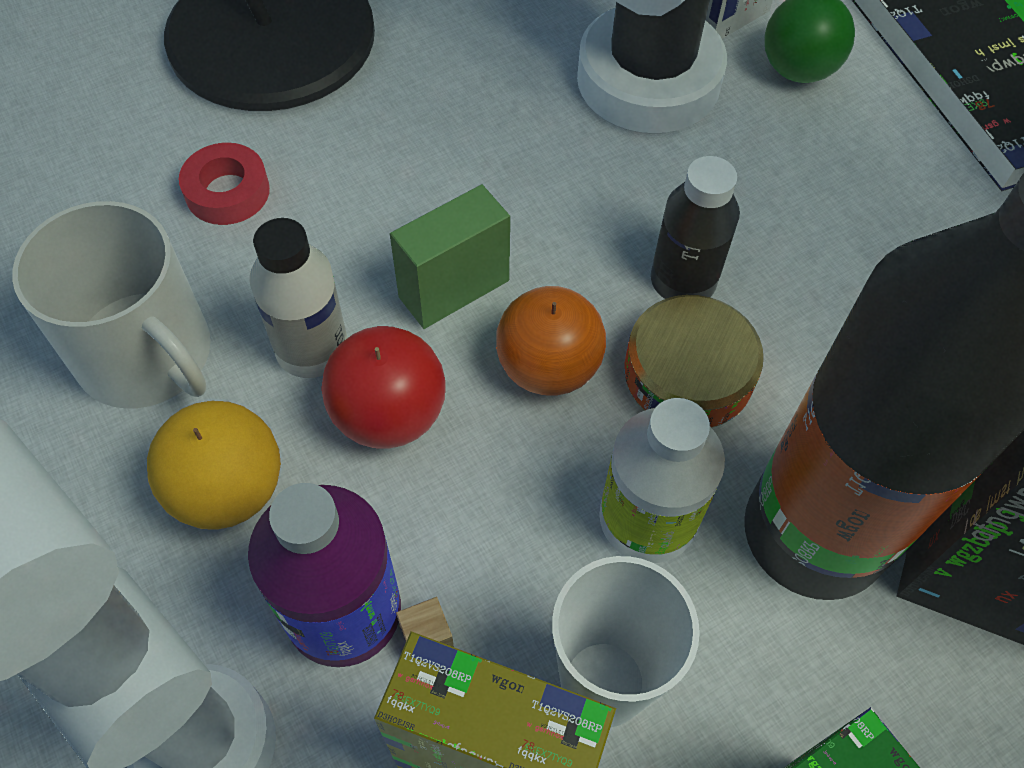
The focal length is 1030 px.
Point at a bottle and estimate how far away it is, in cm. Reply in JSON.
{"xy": [696, 230], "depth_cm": 63.8}
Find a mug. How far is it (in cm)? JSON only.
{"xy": [104, 281], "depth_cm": 67.5}
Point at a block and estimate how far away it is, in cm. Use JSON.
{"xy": [425, 621], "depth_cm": 56.9}
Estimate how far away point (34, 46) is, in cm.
81.8
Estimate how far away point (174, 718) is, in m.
0.416
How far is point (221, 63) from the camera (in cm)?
78.7
